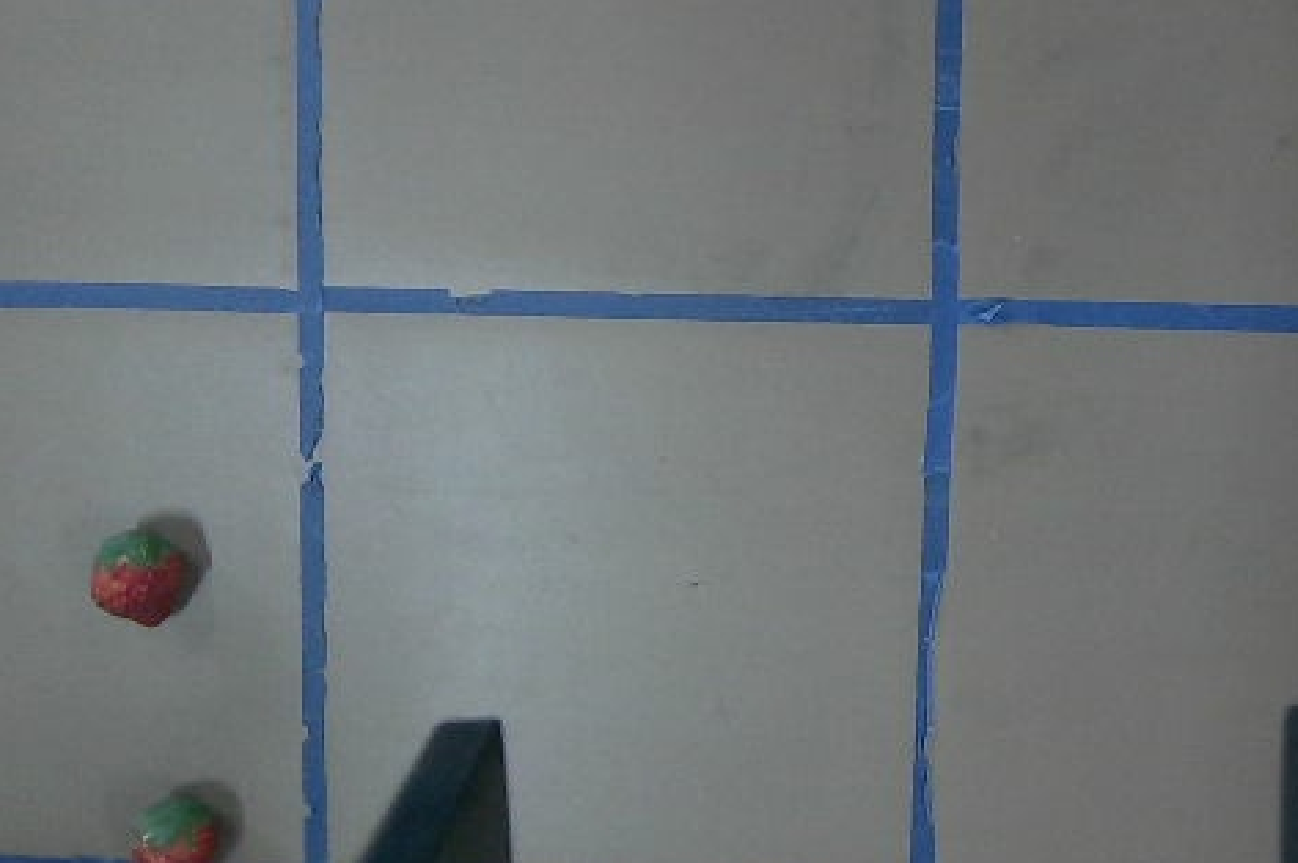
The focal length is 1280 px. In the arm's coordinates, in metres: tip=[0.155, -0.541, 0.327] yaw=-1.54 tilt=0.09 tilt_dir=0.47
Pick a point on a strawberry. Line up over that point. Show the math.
Strawberry: pixel (141, 575)
Spot straight below the gripper: (866, 416)
Error right in the image ≈ -0.272 m
Error up in the image ≈ -0.053 m
Image right, in the arm's axes = (cos(yaw), sin(yaw)) = (cos(-1.54), sin(-1.54)) = (0.031, -1.000)
Image up, in the arm's axes = (-sin(yaw), cos(yaw)) = (1.000, 0.031)
Move = error right × image right + error up × image up = -0.272 × (0.031, -1.000) + (-0.053) × (1.000, 0.031) = (-0.061, 0.270) m
New position = tip + move = (0.155, -0.541) + (-0.061, 0.270) = (0.094, -0.271) m
Distance to move = √((-0.061)² + 0.270²) = 0.277 m
Lined up before moving (within 0.02 m)? 0.277 ≥ 0.02, so no
